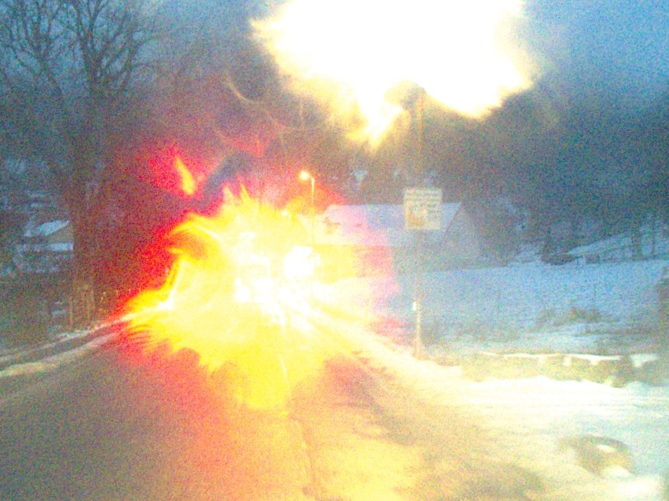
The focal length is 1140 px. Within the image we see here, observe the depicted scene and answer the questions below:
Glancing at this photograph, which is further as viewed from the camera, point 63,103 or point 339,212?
point 339,212

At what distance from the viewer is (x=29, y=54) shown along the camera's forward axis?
41.4 metres

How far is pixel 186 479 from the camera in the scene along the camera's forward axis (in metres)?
8.38

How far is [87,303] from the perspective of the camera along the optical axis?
45.3m

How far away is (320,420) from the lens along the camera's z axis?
12.5 m

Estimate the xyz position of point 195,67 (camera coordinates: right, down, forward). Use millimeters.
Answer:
(-5724, -7162, 46682)

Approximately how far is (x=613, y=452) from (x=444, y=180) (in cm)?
1265

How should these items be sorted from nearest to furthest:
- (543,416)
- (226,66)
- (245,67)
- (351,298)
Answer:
1. (543,416)
2. (245,67)
3. (226,66)
4. (351,298)

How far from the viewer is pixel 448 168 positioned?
2084cm

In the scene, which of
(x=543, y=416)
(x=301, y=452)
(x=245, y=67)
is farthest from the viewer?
(x=245, y=67)

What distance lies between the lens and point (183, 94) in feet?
143

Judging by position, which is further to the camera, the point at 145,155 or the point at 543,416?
the point at 145,155

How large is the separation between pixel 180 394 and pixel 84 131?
33.3m

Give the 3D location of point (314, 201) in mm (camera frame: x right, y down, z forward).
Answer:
(-1291, -2939, 72428)

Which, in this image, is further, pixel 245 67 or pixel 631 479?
pixel 245 67

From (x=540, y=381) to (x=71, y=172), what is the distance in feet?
112

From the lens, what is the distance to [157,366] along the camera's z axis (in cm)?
1922

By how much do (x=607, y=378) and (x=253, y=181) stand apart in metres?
58.6

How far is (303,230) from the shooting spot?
7242 cm

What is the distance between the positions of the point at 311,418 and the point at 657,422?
11.7 ft

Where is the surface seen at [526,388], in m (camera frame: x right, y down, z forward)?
(2.42, 1.67, 14.48)

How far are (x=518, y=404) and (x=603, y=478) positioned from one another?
5.25m

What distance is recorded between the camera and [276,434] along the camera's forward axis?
10904 mm
